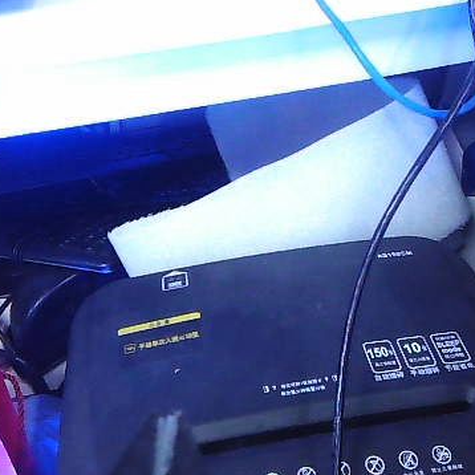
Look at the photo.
does the tool need to go right to center on the black shredder @ (x=293, y=354)
(yes/no) Yes.
I need the approach-axis distance from the fingertips to the black shredder @ (x=293, y=354). Only counting the approach direction, the black shredder @ (x=293, y=354) is forward of the fingertip plane by 245 millimeters.
